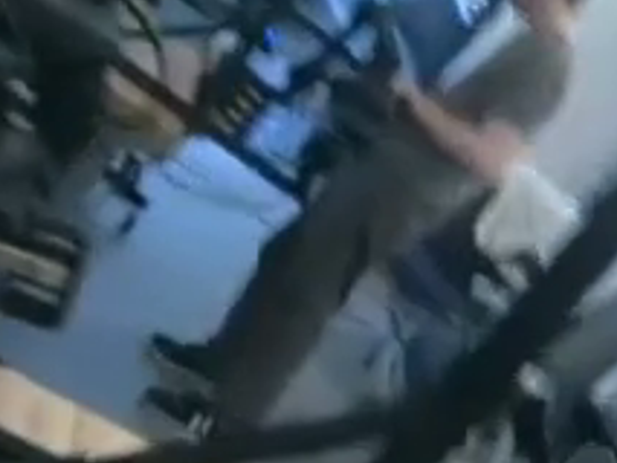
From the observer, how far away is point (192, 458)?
705 mm

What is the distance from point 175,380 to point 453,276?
3.371 feet

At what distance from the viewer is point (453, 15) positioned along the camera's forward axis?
3.053 metres

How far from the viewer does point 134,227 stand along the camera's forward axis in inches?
135.70

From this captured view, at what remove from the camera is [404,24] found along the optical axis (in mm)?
3050

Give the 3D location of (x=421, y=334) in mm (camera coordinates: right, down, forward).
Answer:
(416, 377, 3460)

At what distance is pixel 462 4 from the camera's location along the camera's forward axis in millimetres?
3050

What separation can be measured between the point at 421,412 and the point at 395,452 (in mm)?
40

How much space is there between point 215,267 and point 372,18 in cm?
99.9

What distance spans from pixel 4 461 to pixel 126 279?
2.596 m

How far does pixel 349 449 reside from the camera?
75.8 cm

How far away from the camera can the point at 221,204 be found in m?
3.541

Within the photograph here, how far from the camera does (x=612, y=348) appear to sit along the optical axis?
2.831m

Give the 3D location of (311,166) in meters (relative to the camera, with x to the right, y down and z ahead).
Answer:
(0.023, -0.202, 3.095)

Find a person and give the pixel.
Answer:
(435, 146)
